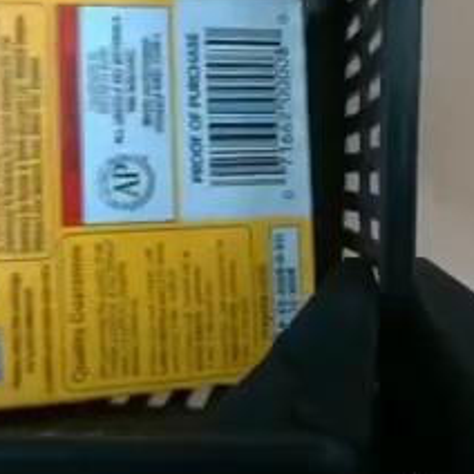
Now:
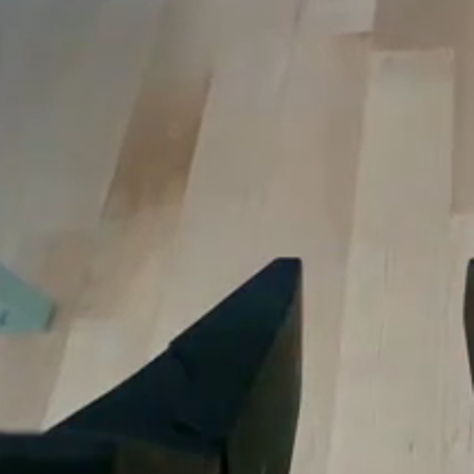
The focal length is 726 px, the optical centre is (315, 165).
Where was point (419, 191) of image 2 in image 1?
hidden
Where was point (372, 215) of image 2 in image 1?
hidden
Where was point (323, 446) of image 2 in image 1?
out of view
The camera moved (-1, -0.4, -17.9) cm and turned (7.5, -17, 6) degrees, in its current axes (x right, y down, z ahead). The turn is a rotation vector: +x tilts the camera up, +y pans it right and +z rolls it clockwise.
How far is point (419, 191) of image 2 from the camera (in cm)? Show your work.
Match in image 1: hidden, so can't triangulate
Depth ~ 35.1 cm
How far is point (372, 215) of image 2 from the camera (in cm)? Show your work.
Match in image 1: hidden, so can't triangulate
Depth ~ 35.1 cm
